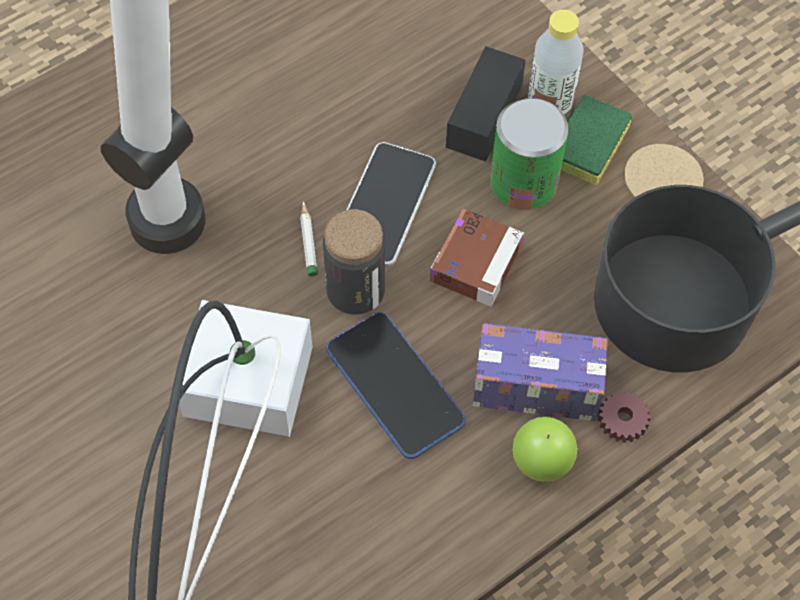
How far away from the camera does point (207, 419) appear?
1397mm

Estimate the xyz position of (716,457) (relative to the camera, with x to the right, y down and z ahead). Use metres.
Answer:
(0.479, 0.238, 2.119)

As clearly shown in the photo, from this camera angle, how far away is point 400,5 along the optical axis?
166.1 cm

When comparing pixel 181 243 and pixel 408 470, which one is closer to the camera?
pixel 408 470

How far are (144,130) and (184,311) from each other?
0.747 ft

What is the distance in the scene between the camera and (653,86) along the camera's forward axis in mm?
2452

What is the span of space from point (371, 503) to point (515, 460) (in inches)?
5.75

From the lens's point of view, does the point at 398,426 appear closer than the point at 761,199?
Yes

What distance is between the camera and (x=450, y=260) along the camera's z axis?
146.2 centimetres

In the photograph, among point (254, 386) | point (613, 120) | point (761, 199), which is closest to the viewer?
point (254, 386)

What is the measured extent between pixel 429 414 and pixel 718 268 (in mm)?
354

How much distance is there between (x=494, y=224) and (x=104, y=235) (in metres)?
0.418

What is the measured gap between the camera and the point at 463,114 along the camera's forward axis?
5.011 feet

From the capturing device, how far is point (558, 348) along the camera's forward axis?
1.372 meters

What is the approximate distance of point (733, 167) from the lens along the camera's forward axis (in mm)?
2372

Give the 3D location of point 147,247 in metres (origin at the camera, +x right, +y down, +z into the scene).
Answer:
(-0.268, -0.056, 1.487)

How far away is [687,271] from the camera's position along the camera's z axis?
4.876 feet

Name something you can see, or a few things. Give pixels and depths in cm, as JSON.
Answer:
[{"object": "phone", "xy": [395, 385], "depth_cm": 141.5}, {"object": "gear", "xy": [629, 408], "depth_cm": 140.0}]
